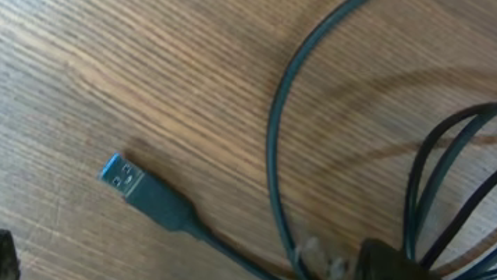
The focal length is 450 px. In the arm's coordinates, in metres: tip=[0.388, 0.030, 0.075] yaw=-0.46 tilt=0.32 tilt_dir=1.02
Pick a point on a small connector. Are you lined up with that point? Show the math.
Small connector: pixel (146, 192)
Where the gripper would land: (183, 153)
Offset right in the image ≈ -0.014 m
Offset up in the image ≈ -0.014 m
Image right, in the arm's axes = (cos(yaw), sin(yaw)) = (cos(-0.46), sin(-0.46)) = (0.896, -0.444)
Image up, in the arm's axes = (-sin(yaw), cos(yaw)) = (0.444, 0.896)
Move = offset right × image right + offset up × image up = -0.014 × (0.896, -0.444) + (-0.014) × (0.444, 0.896) = (-0.019, -0.006) m
Target = tip + move = (0.388, 0.030) + (-0.019, -0.006) = (0.369, 0.024) m
Distance to move = √((-0.019)² + (-0.006)²) = 0.01992 m
Lined up (within 0.02 m)? 0.01992 < 0.02, so yes
